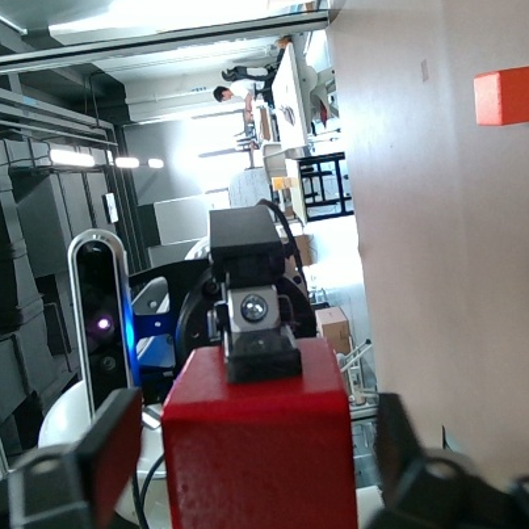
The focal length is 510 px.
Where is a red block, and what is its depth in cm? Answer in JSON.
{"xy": [257, 452], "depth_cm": 12.9}
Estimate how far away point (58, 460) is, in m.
0.11
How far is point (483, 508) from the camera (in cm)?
10.4
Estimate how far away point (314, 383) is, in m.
0.14
